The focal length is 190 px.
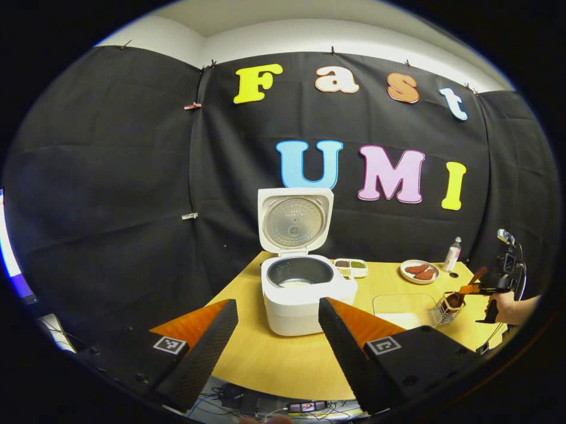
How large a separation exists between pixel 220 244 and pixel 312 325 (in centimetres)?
81.8

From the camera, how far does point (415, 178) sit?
739 millimetres

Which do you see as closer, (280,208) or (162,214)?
(280,208)

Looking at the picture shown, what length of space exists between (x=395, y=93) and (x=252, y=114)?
782mm

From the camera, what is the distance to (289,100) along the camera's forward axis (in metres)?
0.821

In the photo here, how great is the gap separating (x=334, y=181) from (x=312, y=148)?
0.699ft

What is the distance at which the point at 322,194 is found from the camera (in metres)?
0.553

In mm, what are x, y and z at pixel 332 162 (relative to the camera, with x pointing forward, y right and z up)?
(862, 239, 270)

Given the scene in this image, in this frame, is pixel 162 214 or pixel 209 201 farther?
pixel 209 201

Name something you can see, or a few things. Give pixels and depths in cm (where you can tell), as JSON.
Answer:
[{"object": "rice cooker", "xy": [304, 294], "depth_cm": 37.9}, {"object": "counter", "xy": [275, 359]}, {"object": "wire chopstick holder", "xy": [448, 309]}]

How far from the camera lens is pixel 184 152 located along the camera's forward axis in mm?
897

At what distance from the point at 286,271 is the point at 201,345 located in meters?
0.574

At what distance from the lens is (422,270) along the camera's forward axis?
66.1cm

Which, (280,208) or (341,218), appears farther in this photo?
(341,218)

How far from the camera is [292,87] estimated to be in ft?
2.614

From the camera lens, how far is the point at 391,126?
2.376 ft

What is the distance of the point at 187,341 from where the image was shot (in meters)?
0.068

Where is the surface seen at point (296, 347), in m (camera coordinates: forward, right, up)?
(0.358, 0.040, -0.389)
